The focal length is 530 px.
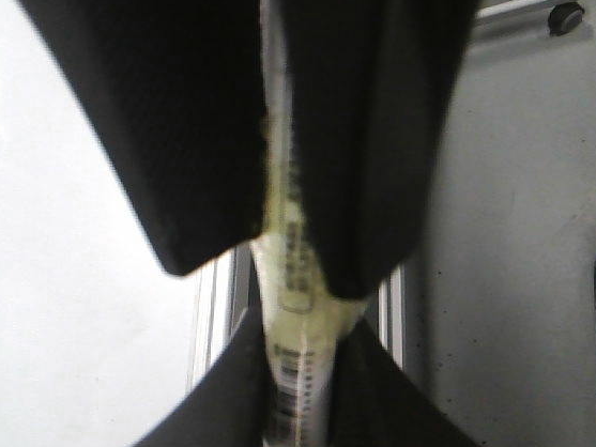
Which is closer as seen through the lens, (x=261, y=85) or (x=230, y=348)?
(x=261, y=85)

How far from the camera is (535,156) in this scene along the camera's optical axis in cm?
104.9

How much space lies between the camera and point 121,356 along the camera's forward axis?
0.276 m

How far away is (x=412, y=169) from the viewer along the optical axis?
0.063 m

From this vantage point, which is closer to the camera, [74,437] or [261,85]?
[261,85]

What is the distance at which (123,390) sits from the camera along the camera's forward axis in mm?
273

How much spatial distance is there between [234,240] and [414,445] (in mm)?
36

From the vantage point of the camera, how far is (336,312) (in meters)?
0.092

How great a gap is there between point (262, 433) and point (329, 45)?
0.212 feet

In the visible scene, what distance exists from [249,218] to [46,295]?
23.6cm

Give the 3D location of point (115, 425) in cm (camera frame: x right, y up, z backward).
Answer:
(-9.0, -9.9, -26.9)

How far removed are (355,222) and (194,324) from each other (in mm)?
237

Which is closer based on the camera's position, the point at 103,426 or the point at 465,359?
the point at 103,426

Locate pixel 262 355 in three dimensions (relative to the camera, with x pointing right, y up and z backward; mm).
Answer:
(-6, -23, -92)

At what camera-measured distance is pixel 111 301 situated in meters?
0.281

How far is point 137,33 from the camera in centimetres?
5.1

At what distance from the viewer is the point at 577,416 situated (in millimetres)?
921

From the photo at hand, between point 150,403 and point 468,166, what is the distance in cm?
96.2

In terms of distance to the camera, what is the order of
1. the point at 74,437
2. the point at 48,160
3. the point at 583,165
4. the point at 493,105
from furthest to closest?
the point at 493,105 → the point at 583,165 → the point at 48,160 → the point at 74,437

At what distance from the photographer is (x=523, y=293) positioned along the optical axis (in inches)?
39.57

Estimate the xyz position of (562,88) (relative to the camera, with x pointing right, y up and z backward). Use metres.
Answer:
(0.533, 0.273, -1.054)

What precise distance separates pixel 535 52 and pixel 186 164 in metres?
1.200

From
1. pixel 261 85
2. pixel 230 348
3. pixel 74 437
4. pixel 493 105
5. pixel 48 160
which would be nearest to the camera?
pixel 261 85
